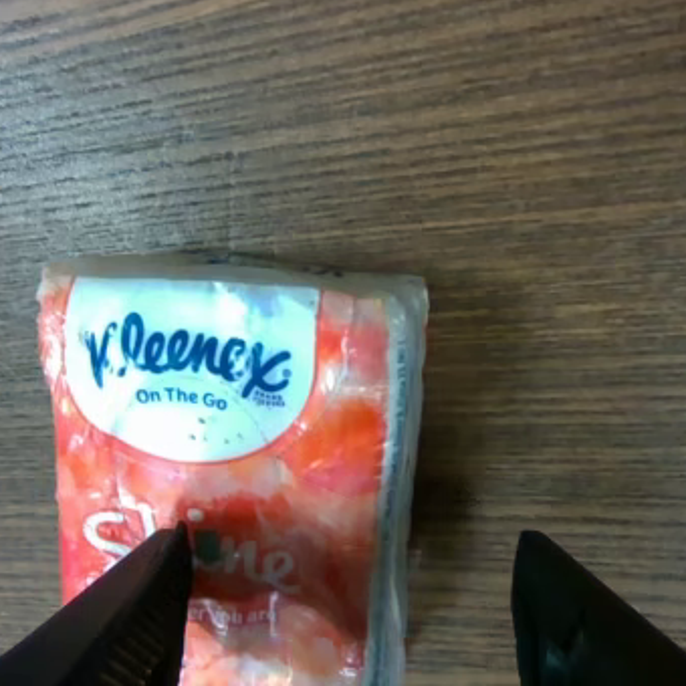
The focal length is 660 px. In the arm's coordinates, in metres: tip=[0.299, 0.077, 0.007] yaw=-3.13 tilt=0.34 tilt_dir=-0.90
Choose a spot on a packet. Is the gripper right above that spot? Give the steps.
Packet: pixel (233, 370)
Going straight down, the gripper lands at: (349, 561)
Offset right in the picture ≈ -0.014 m
Offset up in the picture ≈ 0.030 m
Picture right, in the arm's axes = (cos(yaw), sin(yaw)) = (cos(-3.13), sin(-3.13)) = (-1.000, -0.012)
Picture up, in the arm's axes = (-sin(yaw), cos(yaw)) = (0.012, -1.000)
Move = offset right × picture right + offset up × picture up = -0.014 × (-1.000, -0.012) + 0.030 × (0.012, -1.000) = (0.014, -0.030) m
New position = tip + move = (0.299, 0.077) + (0.014, -0.030) = (0.313, 0.047) m
Length of the move = √(0.014² + (-0.030)²) = 0.033 m
Lined up (within 0.02 m)? 0.033 ≥ 0.02, so no
